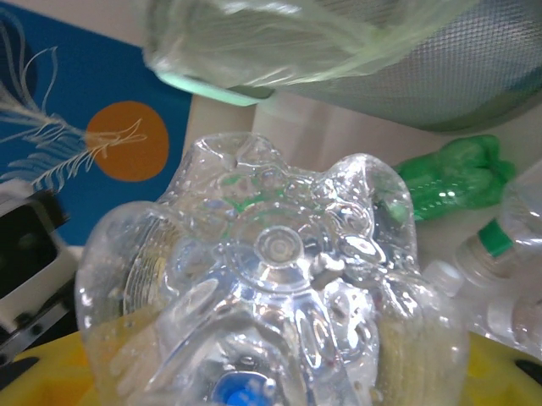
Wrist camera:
Give the depth of the point at (118, 139) relative to the camera. Give it in millimetres. Roughly is fine.
Answer:
662
Quick sanity check: the point at (340, 19) more than 320 millimetres out from the camera?
Answer:
No.
Depth check: is the point at (497, 187) in front of the point at (227, 41) from the camera's point of view?
Answer:
No.
The point at (382, 33) vs the point at (456, 88), which is nearer the lens?
Answer:
point at (382, 33)
Tell me how far into the scene the point at (22, 202) sits, measured from the camera. Give it in millimetres. Roughly is fine.
Answer:
166
Could you work out the distance between the point at (456, 88) and the point at (497, 187), in millimetres? Roughly is fine.
Answer:
84
